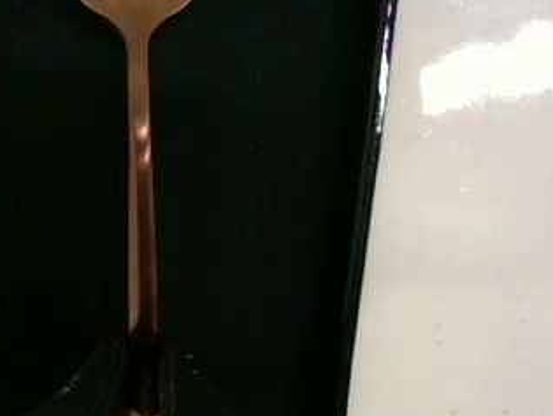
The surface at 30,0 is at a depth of 141 millimeters.
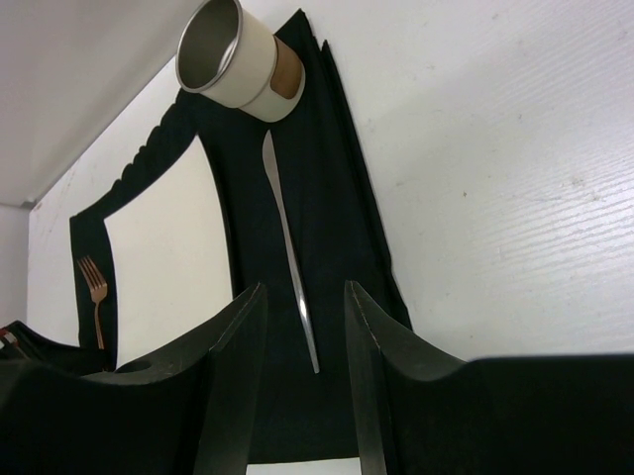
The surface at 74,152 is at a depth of 662 millimeters.
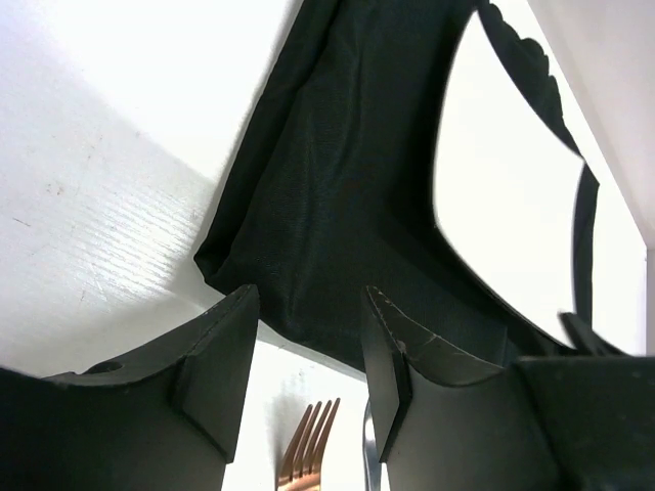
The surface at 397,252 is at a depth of 252 millimeters.
